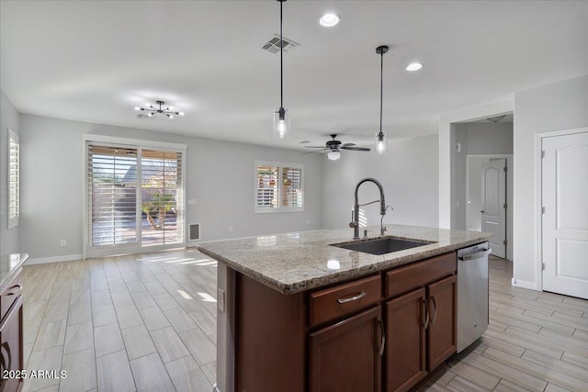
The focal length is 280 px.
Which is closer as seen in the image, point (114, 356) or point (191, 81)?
point (114, 356)

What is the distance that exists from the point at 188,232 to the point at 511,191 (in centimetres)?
685

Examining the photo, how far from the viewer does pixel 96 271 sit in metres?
4.49

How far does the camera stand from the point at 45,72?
312 cm

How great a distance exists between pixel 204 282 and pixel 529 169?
4.67m

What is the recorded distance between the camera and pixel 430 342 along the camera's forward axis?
1.79 m

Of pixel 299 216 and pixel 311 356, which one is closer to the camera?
pixel 311 356

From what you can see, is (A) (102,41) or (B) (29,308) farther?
(B) (29,308)

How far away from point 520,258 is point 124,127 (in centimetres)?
717

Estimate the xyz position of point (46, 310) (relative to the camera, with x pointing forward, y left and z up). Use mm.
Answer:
(2990, 2670, -1238)

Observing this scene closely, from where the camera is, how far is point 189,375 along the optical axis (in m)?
1.94

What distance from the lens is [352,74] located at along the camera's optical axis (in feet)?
10.4

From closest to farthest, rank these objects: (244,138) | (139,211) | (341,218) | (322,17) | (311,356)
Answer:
(311,356)
(322,17)
(139,211)
(244,138)
(341,218)

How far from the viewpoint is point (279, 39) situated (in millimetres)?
2422

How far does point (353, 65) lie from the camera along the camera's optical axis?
115 inches

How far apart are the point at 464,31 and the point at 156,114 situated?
4.50 meters

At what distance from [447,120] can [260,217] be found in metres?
5.07

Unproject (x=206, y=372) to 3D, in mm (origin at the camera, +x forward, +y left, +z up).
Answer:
(1982, 627, -1261)

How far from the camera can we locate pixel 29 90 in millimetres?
3660

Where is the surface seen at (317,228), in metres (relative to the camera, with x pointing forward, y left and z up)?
(9.05, -0.77, -1.05)

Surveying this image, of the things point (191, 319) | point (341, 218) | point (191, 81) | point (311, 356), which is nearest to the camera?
point (311, 356)

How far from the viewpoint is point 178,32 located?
2.34m

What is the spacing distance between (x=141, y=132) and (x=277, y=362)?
5.96 metres
